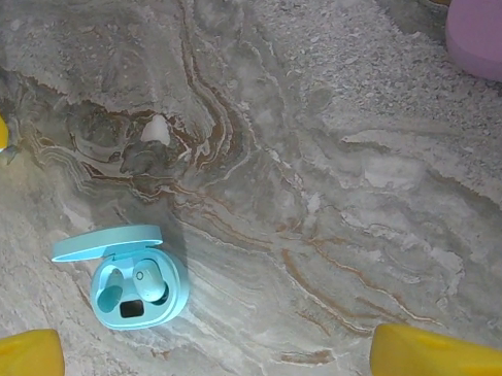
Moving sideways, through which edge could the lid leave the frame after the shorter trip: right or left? left
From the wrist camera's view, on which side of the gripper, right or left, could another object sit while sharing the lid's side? left
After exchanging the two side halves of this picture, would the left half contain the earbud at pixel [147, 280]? no
